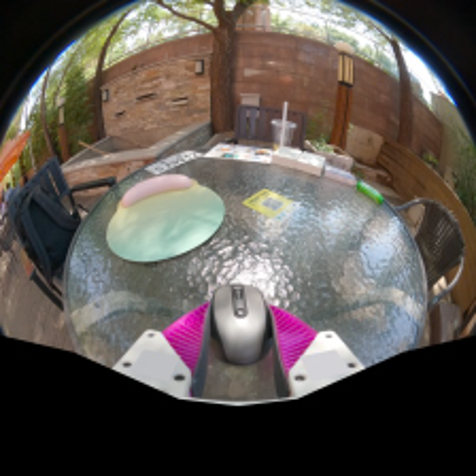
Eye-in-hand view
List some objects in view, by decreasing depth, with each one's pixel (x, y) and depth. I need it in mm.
1. black chair: [251, 122]; 1097 mm
2. clear plastic cup: [277, 124]; 535 mm
3. white box: [313, 164]; 468 mm
4. green marker: [370, 192]; 406 mm
5. yellow square card: [266, 202]; 357 mm
6. green and pink mouse pad: [166, 215]; 315 mm

